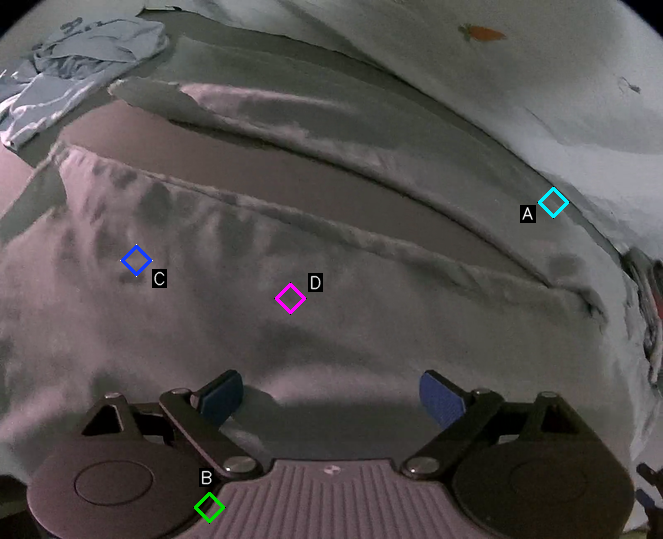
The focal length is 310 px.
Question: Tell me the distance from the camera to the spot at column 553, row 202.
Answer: Roughly 44.1 centimeters.

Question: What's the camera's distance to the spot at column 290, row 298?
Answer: Roughly 19.0 centimeters.

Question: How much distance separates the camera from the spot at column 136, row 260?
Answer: Roughly 16.2 centimeters.

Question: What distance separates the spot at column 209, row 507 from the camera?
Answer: Roughly 4.5 centimeters.

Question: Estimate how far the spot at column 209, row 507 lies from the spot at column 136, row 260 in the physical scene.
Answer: Roughly 16.5 centimeters.

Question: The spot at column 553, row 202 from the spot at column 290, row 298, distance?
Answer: Roughly 52.7 centimeters.

